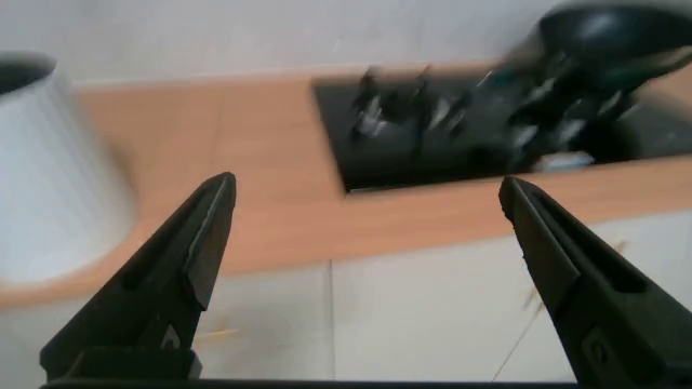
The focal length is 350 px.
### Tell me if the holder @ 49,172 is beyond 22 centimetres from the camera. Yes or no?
yes

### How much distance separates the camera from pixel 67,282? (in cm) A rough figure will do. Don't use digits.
thirty-nine centimetres

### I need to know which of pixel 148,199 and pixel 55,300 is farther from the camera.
pixel 148,199

